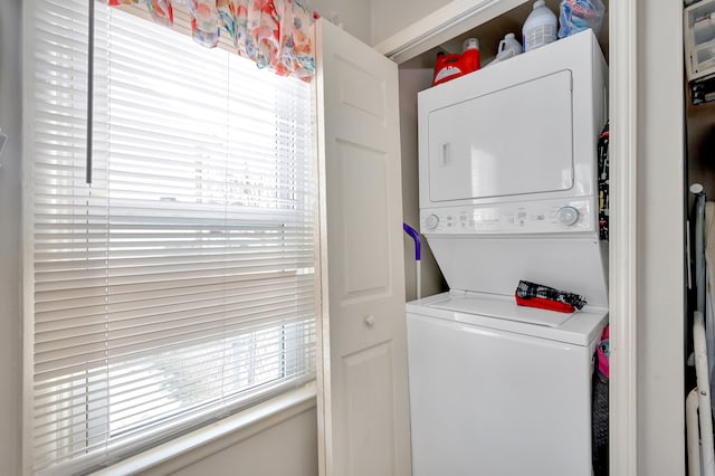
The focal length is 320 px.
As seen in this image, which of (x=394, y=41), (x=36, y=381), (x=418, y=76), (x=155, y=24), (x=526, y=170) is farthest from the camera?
(x=418, y=76)

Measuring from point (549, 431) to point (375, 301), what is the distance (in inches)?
33.3

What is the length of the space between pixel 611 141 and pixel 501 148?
47cm

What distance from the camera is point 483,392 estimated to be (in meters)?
1.40

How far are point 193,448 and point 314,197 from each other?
1.06 m

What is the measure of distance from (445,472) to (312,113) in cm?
180

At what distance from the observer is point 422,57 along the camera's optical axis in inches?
80.7

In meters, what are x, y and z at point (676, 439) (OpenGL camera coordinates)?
(0.94, -0.59, -0.95)

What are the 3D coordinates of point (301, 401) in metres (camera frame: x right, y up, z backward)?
(-0.26, -0.75, -1.49)

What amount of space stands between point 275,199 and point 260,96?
455 millimetres

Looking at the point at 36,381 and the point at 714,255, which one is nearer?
the point at 36,381

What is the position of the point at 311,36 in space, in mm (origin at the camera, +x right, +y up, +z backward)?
(-204, 886, -1425)

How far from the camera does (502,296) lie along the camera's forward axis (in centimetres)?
170

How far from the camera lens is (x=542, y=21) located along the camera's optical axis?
1436 millimetres

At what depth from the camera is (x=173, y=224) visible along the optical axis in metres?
1.18

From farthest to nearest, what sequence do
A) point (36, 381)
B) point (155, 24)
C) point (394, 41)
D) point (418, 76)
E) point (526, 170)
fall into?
point (418, 76), point (394, 41), point (526, 170), point (155, 24), point (36, 381)

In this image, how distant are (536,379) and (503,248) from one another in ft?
1.98

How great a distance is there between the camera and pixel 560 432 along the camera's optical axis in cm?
119

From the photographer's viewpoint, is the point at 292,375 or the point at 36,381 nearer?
the point at 36,381

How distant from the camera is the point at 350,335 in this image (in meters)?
1.49

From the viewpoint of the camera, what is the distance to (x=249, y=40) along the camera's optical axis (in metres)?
1.25

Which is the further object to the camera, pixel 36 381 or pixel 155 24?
pixel 155 24

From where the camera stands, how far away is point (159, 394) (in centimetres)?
115
